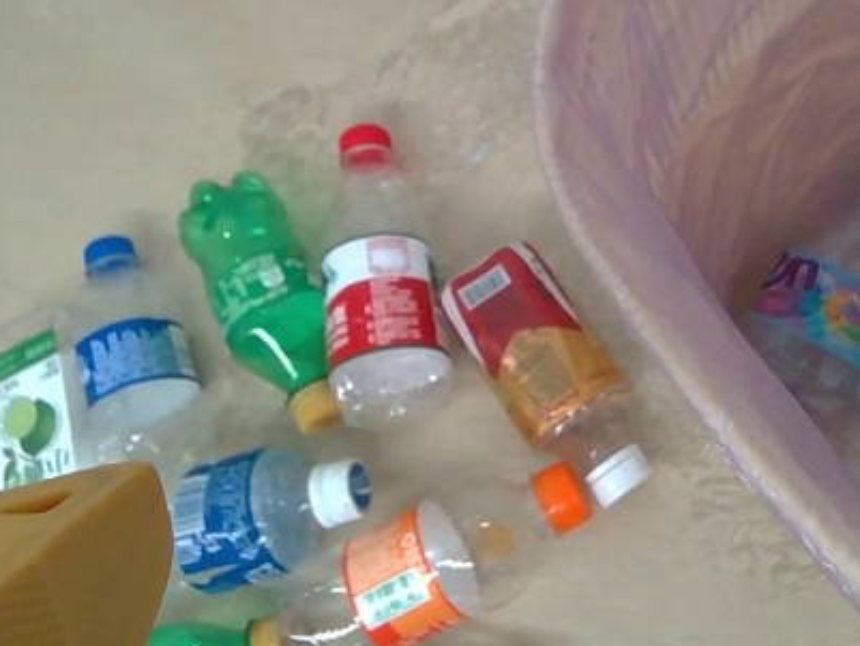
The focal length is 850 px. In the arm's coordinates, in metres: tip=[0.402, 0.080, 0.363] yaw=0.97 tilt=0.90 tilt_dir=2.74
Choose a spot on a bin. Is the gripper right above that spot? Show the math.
Bin: at (592, 119)
Spot straight below the gripper: (708, 550)
Offset right in the picture ≈ -0.003 m
Offset up in the picture ≈ 0.085 m
Picture right, in the arm's axes = (cos(yaw), sin(yaw)) = (cos(0.97), sin(0.97)) = (0.565, 0.825)
Picture up, in the arm's axes = (-sin(yaw), cos(yaw)) = (-0.825, 0.565)
Move = offset right * picture right + offset up * picture up = -0.003 * (0.565, 0.825) + 0.085 * (-0.825, 0.565) = (-0.072, 0.046) m
New position = tip + move = (0.402, 0.080) + (-0.072, 0.046) = (0.330, 0.126) m
Length of the move = sqrt((-0.072)^2 + 0.046^2) = 0.085 m
Lined up (within 0.02 m)? 0.085 >= 0.02, so no
